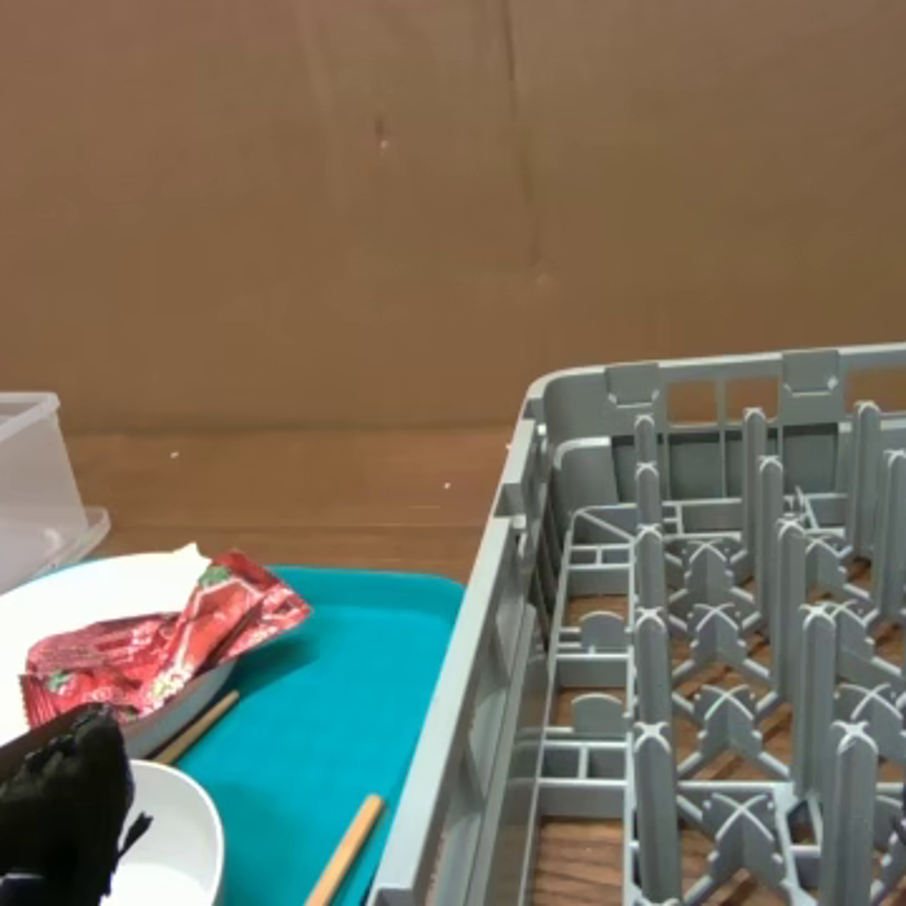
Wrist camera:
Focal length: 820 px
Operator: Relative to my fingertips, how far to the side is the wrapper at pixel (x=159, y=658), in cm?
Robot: left 15.9 centimeters
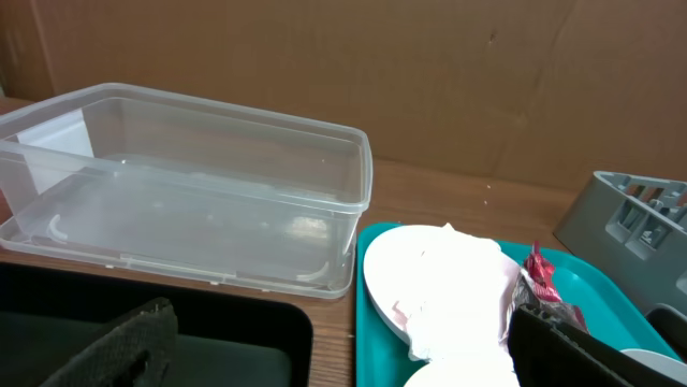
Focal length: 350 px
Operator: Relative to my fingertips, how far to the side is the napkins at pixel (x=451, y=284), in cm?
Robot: right 11.1 centimeters
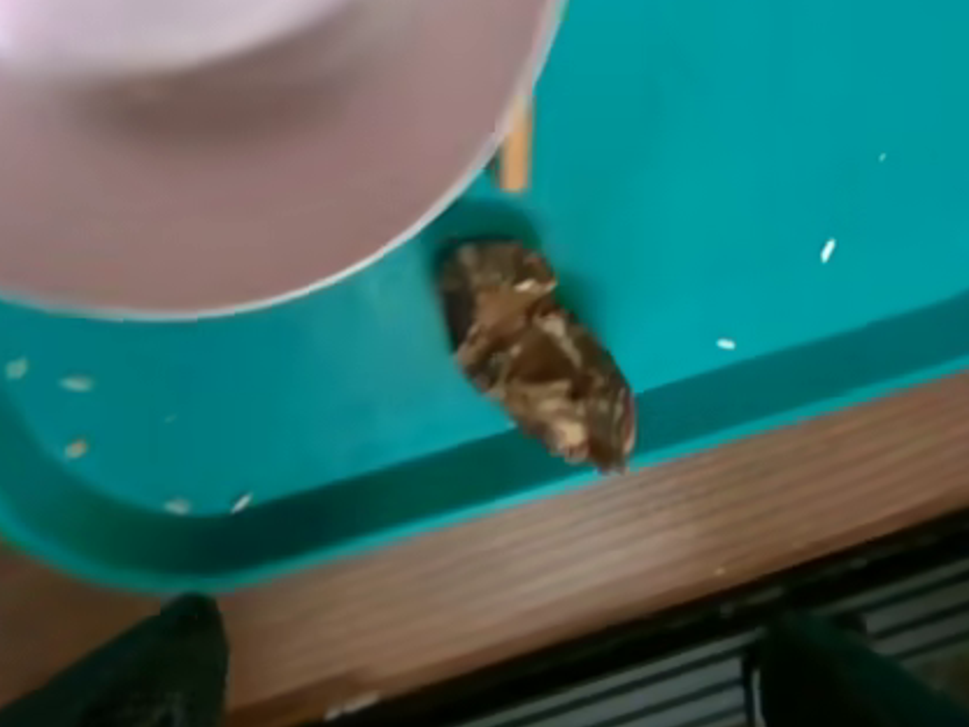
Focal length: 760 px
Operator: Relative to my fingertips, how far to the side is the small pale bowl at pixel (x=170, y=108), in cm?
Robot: left 6.2 centimeters
